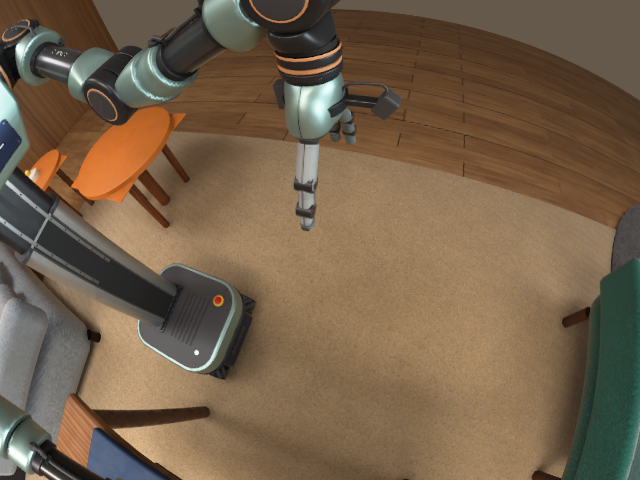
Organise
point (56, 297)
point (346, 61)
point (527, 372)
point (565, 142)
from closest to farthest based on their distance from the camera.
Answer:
point (527, 372), point (56, 297), point (565, 142), point (346, 61)

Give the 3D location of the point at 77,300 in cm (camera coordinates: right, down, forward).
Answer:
(-166.2, 41.5, 145.7)

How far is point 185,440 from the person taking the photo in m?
1.04

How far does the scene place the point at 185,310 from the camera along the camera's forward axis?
1.12 metres

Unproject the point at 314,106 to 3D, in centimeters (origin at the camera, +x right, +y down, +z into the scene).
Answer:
(-0.5, -11.7, 23.4)

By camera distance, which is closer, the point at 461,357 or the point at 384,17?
the point at 461,357

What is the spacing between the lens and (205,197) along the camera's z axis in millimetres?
1692

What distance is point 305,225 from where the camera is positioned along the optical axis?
0.33 m

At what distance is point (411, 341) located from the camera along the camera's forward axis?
1.18 m

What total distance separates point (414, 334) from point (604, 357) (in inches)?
33.11

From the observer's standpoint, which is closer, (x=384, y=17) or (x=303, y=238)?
(x=303, y=238)

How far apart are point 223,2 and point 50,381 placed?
72.70 inches

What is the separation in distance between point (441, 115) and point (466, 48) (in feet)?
4.81

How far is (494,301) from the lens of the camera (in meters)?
1.20

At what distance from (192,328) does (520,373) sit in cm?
148.9

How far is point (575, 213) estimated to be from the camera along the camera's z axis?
52.95 inches

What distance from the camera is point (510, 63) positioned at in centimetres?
222.2

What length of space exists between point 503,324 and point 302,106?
1.38 m

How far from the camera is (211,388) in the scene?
116.5cm

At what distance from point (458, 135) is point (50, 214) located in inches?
85.29

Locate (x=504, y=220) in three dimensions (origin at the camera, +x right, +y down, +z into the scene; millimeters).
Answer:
(1035, -109, 1390)

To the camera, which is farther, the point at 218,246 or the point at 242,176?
the point at 242,176

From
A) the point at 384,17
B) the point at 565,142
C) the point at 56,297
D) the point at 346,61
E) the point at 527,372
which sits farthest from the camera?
the point at 384,17
